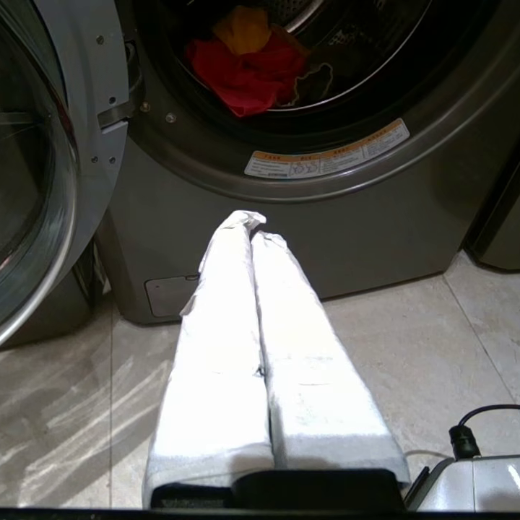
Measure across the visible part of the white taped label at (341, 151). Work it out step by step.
Physical size ≈ 23.5 cm
Edge pixels: (245, 173), (410, 136)
Size in pixels = √((410 - 245)² + (173 - 136)²) = 169 px
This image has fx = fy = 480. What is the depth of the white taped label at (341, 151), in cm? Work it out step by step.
Depth = focal length · physical size / size in pixels = 480 · 23.5 / 169 = 66.7 cm
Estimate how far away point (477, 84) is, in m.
0.61
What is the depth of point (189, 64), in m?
0.68
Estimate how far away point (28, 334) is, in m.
0.84
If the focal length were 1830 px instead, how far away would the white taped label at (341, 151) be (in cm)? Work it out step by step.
Depth = focal length · physical size / size in pixels = 1830 · 23.5 / 169 = 254.5 cm
